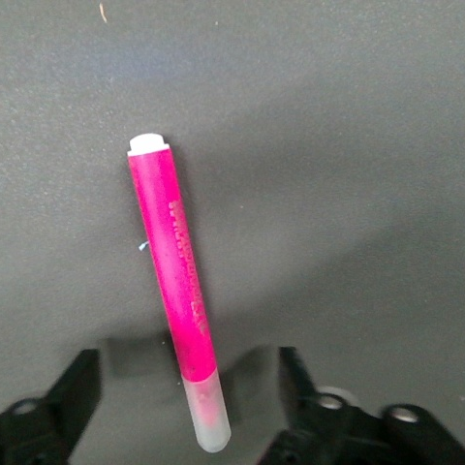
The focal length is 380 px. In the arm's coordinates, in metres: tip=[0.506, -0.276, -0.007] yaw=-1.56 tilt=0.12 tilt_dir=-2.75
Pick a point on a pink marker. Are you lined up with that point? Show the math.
Pink marker: at (176, 298)
Spot straight below the gripper: (190, 378)
Gap right in the image ≈ -0.005 m
Gap up in the image ≈ 0.040 m
Image right, in the arm's axes = (cos(yaw), sin(yaw)) = (cos(-1.56), sin(-1.56)) = (0.011, -1.000)
Image up, in the arm's axes = (-sin(yaw), cos(yaw)) = (1.000, 0.011)
Move = gap right * image right + gap up * image up = -0.005 * (0.011, -1.000) + 0.040 * (1.000, 0.011) = (0.040, 0.005) m
Target = tip + move = (0.506, -0.276) + (0.040, 0.005) = (0.546, -0.271) m
Distance to move = sqrt(0.040^2 + 0.005^2) = 0.040 m
Lined up (within 0.02 m)? 0.040 >= 0.02, so no
